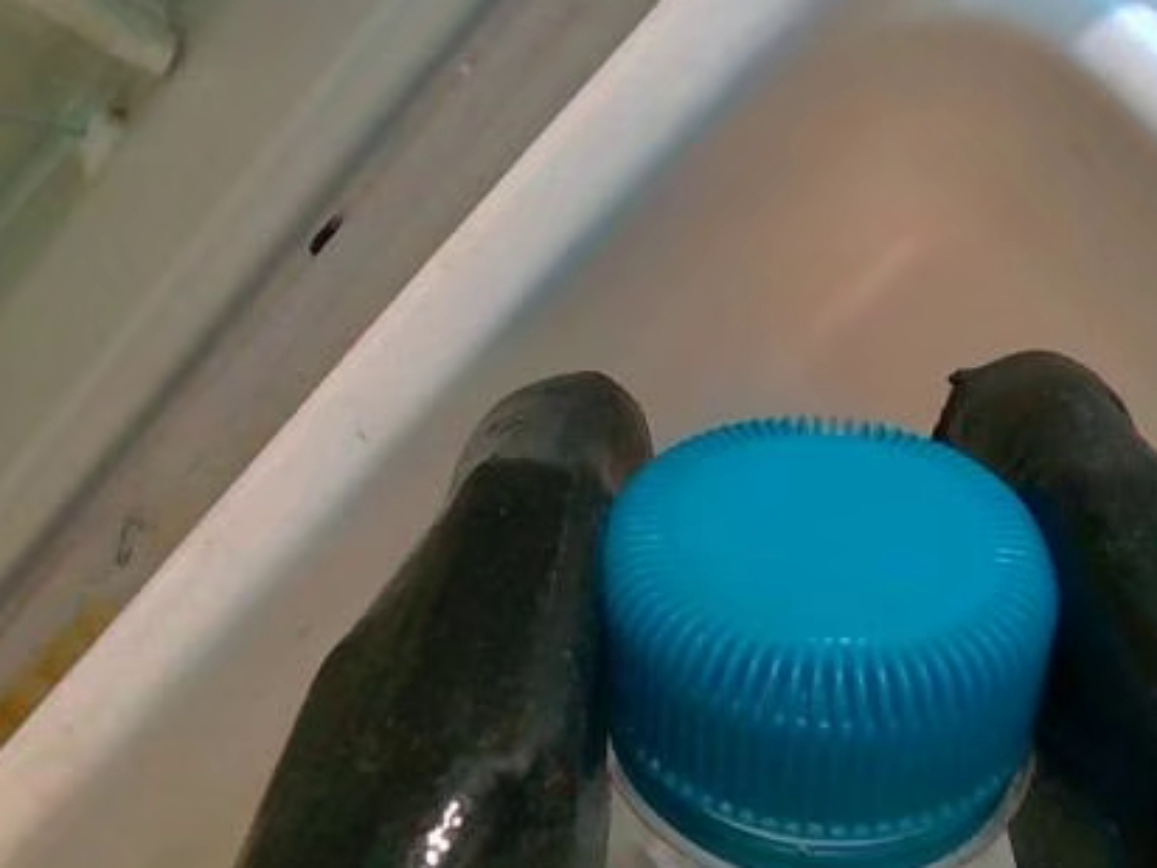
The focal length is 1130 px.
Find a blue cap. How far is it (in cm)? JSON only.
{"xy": [827, 636], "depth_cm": 6.5}
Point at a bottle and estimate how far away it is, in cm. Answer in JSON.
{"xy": [821, 818], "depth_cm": 6.6}
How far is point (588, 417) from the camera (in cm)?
8.9
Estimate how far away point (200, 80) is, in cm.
26.5
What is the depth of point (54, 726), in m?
0.131
